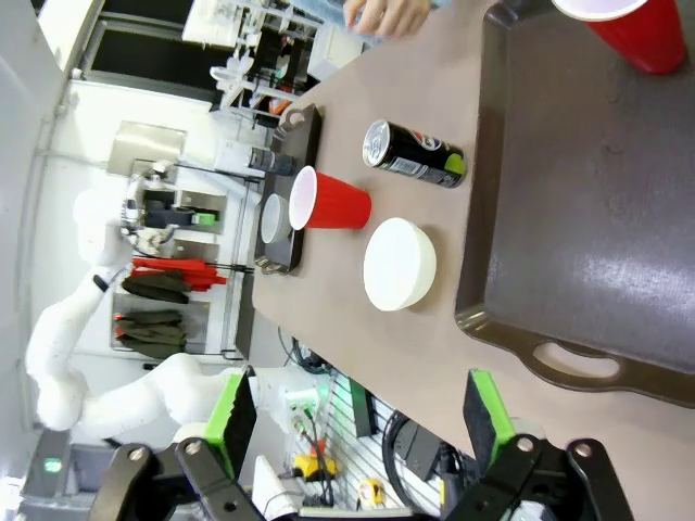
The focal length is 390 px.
Determine whether the can is wider than 30 mm. True or false? Answer: True
Could you work out the distance between the bowl at (401, 264) and the can at (413, 152) in millimeters? Answer: Around 131 mm
